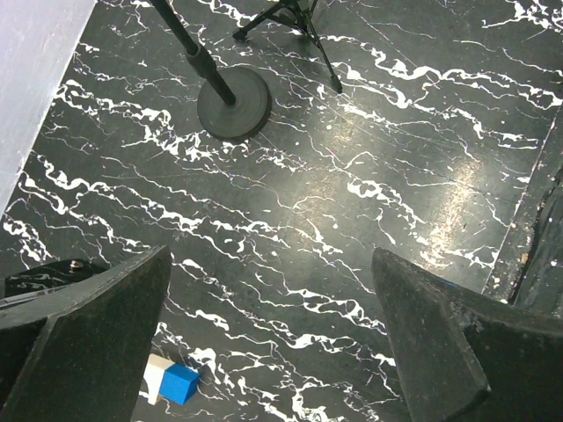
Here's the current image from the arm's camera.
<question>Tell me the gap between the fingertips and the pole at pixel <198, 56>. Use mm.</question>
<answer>About 291 mm from the pole at pixel <198, 56>.</answer>
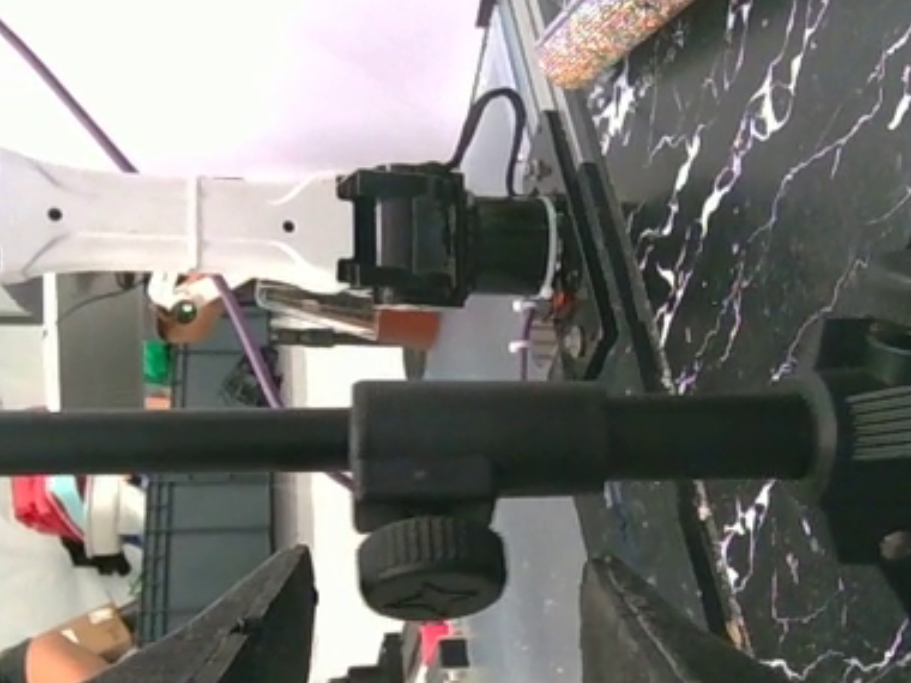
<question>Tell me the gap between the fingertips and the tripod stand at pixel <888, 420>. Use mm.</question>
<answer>About 71 mm from the tripod stand at pixel <888, 420>.</answer>
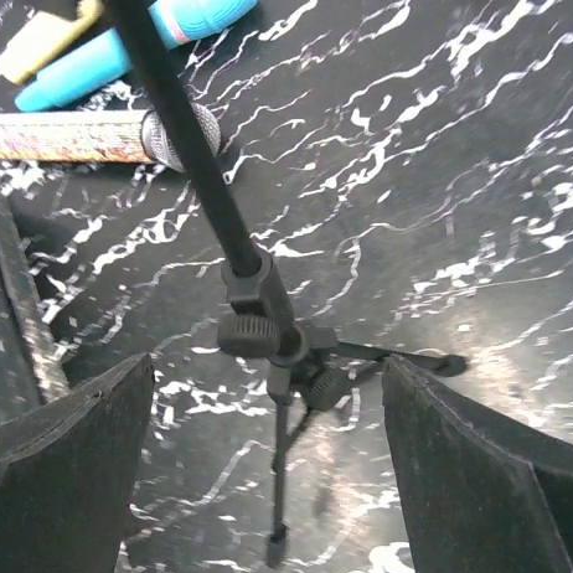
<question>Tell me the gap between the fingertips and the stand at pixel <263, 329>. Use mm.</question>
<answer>About 22 mm from the stand at pixel <263, 329>.</answer>
